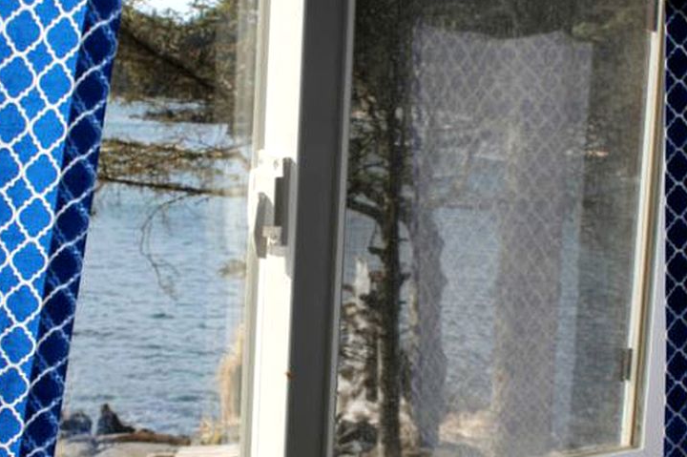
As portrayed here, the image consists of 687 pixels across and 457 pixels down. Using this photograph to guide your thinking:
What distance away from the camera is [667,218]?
1.44 meters

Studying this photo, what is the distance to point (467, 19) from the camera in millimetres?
1580

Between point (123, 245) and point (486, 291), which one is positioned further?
point (486, 291)

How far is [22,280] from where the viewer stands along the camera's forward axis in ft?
3.35

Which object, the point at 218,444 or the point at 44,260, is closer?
the point at 44,260

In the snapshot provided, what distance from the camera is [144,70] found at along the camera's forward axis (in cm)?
134

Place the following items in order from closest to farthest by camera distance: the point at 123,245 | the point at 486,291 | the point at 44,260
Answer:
the point at 44,260
the point at 123,245
the point at 486,291

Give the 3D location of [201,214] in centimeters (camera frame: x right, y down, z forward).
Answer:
(-19, -2, 140)

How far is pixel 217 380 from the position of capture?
4.69 ft

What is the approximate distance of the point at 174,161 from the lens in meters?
1.37

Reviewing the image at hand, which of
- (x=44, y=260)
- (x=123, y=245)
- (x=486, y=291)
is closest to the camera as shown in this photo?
(x=44, y=260)

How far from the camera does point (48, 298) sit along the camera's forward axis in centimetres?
103

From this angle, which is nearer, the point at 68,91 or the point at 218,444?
the point at 68,91

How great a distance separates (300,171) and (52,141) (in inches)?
17.6

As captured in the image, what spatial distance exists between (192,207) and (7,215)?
1.30ft

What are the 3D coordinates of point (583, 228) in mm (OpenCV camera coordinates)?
(392, 0, 1761)

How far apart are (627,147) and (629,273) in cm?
21

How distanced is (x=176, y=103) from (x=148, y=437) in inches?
16.9

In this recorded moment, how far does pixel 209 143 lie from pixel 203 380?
0.31 metres

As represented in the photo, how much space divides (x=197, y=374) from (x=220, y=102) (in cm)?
36

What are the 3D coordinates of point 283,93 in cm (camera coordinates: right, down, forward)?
(-8, -18, 142)

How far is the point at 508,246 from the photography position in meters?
1.66

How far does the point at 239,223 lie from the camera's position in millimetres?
1436
